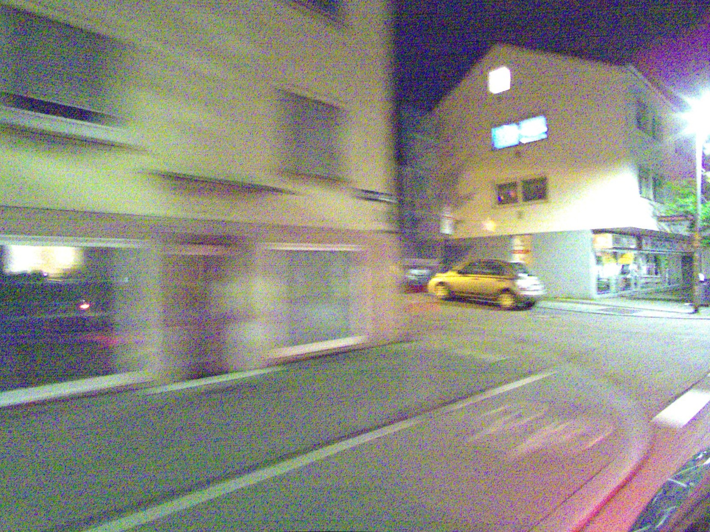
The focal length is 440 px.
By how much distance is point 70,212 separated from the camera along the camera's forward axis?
181 inches

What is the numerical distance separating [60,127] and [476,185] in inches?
844

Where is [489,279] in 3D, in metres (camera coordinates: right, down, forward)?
(4.28, 0.41, 14.39)

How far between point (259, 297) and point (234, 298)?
41 centimetres

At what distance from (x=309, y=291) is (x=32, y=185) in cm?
388

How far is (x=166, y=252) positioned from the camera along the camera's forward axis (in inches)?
209

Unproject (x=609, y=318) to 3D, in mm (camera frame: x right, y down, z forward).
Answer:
(6843, 1359, 12381)

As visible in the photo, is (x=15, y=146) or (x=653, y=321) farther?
(x=653, y=321)

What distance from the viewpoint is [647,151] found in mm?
20227

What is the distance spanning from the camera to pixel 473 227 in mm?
23829

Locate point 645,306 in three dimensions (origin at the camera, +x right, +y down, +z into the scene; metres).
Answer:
(9.84, 1.32, 15.65)

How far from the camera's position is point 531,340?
8.75 m

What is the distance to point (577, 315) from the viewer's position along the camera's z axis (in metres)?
12.8

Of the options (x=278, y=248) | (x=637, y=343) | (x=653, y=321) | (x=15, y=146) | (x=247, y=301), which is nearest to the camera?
(x=15, y=146)

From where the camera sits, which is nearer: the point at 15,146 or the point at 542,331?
the point at 15,146

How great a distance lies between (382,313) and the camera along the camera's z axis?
795 cm

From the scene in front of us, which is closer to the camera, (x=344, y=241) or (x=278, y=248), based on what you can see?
(x=278, y=248)

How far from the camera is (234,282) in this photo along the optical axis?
632cm

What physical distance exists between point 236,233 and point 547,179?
19123mm

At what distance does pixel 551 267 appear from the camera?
2095cm

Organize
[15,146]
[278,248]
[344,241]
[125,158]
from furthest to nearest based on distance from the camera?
[344,241], [278,248], [125,158], [15,146]

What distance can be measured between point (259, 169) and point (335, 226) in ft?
5.18

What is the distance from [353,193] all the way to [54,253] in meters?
4.57
